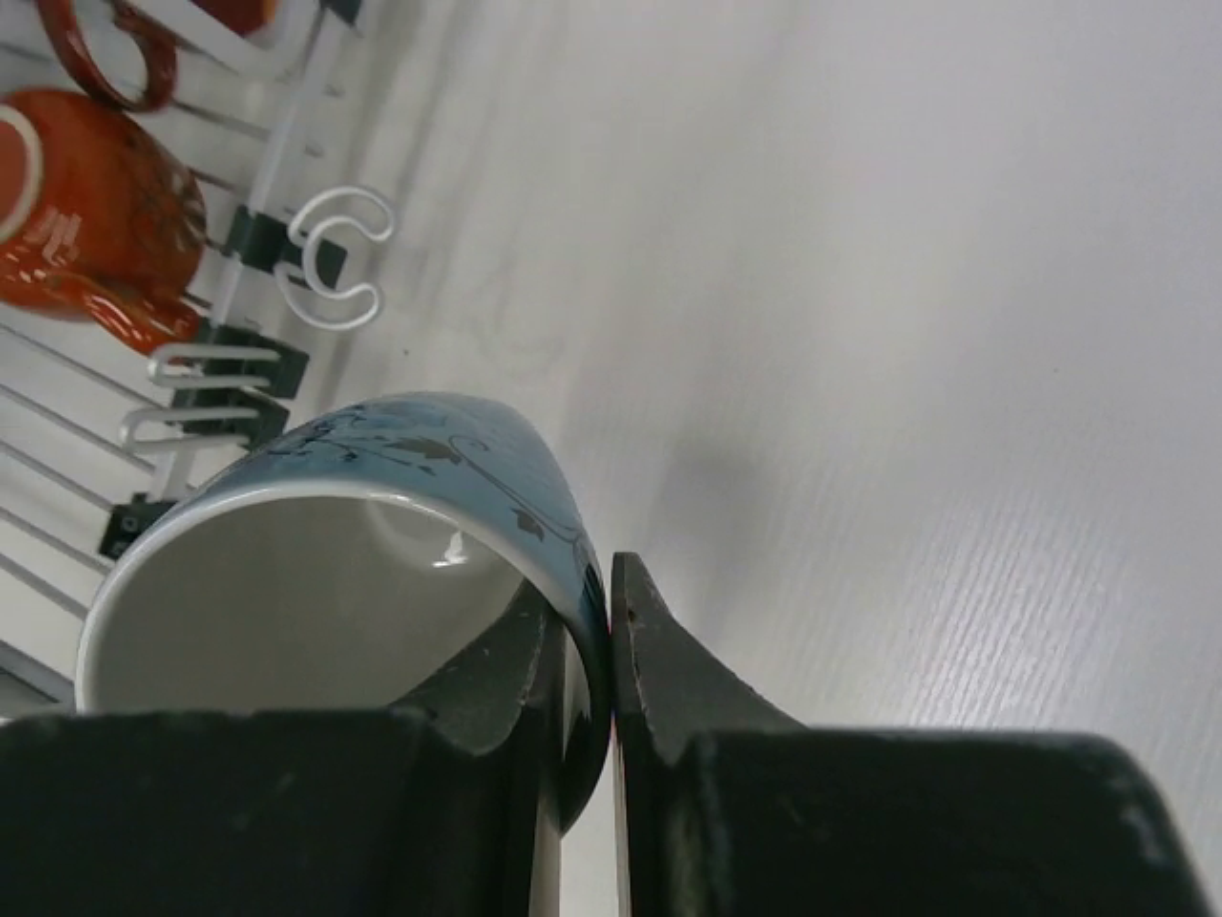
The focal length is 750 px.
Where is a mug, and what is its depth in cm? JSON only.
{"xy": [104, 224], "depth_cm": 25.3}
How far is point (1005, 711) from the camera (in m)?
0.249
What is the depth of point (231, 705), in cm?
13.6
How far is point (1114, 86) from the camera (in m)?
0.242
